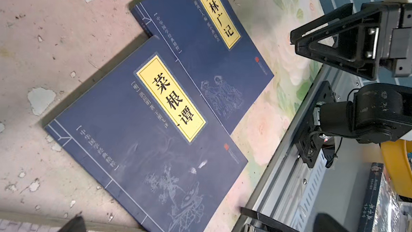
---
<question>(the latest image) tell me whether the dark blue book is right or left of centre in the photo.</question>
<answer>left</answer>
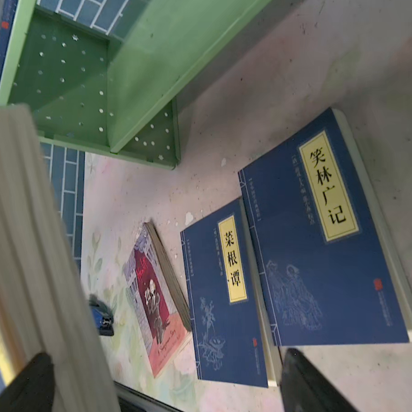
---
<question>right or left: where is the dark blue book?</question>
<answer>right</answer>
